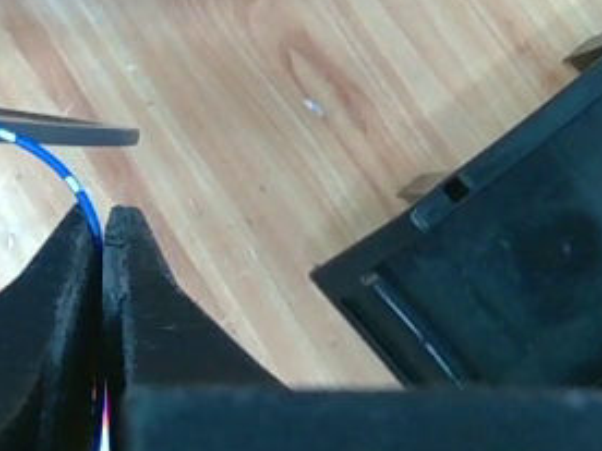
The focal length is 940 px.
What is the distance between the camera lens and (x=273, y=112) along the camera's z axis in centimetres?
40.3

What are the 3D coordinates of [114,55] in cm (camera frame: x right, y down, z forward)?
(-8.1, -7.4, 39.7)

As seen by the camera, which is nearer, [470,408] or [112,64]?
[470,408]

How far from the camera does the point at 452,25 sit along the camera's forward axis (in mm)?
407

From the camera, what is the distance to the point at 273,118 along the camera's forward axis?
403mm

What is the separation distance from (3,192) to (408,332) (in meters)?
0.18

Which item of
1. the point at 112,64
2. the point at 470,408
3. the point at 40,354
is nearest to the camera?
the point at 470,408

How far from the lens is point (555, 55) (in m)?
0.41

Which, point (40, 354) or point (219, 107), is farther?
point (219, 107)

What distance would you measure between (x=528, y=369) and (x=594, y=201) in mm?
74

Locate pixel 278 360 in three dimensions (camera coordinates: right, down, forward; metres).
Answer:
(-0.011, 0.056, 0.406)

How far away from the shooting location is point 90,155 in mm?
398

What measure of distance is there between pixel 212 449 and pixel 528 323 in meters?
0.39

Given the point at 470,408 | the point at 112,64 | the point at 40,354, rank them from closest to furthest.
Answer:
1. the point at 470,408
2. the point at 40,354
3. the point at 112,64

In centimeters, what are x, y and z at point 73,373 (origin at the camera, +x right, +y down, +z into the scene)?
(-2.0, 1.3, 8.3)

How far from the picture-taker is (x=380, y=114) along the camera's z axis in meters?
0.41

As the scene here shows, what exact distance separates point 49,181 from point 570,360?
0.23 metres

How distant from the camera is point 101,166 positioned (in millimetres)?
399

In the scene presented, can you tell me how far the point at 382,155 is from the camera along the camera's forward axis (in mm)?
407

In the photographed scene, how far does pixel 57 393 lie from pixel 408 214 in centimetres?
26.1

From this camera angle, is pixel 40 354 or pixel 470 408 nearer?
pixel 470 408

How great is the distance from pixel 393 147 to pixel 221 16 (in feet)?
0.30

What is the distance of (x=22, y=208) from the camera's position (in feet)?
1.30
